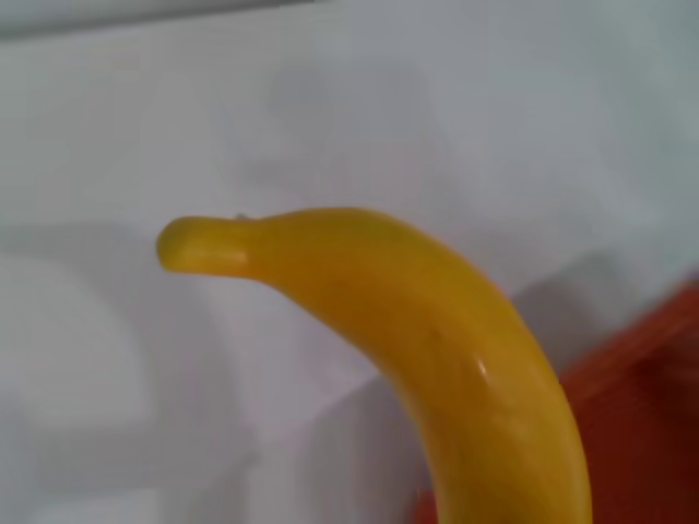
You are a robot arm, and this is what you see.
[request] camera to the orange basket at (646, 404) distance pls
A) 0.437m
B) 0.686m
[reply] A)
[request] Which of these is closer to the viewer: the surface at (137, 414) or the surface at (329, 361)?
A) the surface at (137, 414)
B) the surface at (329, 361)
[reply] A)
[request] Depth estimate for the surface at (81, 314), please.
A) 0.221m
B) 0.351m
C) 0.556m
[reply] B)
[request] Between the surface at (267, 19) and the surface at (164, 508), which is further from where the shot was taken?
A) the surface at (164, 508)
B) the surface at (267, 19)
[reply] B)
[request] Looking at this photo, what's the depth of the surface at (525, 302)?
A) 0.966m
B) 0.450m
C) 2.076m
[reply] B)
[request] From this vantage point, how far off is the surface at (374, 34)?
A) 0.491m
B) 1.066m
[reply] A)
